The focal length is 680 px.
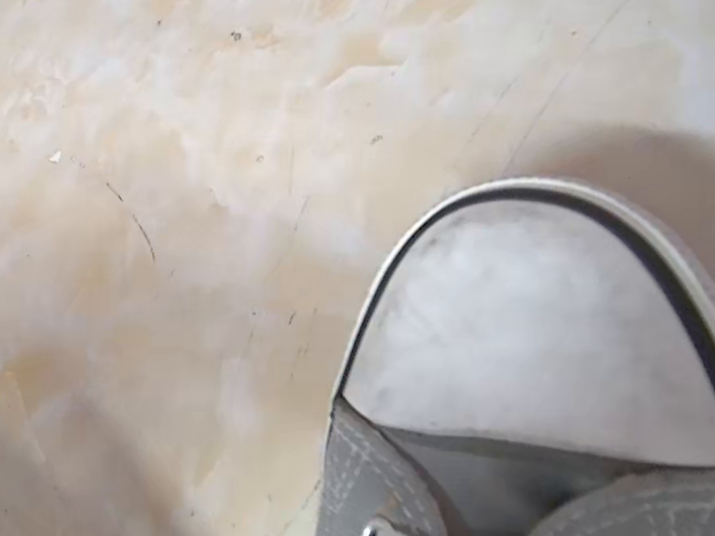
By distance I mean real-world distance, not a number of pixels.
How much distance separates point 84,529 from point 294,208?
130 millimetres

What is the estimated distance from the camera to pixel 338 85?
231mm

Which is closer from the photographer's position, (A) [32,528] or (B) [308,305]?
(B) [308,305]

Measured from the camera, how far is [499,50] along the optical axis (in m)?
0.211

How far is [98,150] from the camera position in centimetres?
27.5

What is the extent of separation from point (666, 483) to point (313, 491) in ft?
0.297

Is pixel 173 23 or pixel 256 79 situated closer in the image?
pixel 256 79

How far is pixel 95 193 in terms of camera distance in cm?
26.9

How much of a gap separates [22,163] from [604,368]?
0.262 meters

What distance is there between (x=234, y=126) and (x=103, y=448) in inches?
4.68

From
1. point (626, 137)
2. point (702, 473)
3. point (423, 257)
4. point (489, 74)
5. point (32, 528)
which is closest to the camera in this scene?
point (702, 473)

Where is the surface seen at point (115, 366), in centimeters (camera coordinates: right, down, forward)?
(-8.9, 3.4, 23.8)

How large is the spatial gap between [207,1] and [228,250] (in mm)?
103

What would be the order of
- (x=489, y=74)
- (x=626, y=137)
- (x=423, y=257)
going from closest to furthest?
(x=423, y=257) → (x=626, y=137) → (x=489, y=74)

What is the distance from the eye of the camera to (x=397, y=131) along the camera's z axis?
21.7 cm

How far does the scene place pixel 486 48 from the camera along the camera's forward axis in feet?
0.699

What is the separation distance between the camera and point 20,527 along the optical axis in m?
0.235

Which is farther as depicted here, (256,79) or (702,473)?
(256,79)

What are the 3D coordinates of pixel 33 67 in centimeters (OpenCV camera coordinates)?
(-16.0, -9.5, 31.6)

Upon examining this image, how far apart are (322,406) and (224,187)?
8.4cm

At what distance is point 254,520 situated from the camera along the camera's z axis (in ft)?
0.649

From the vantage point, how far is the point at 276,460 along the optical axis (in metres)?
0.200

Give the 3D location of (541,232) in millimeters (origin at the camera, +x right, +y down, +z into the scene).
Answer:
(33, -6, 151)
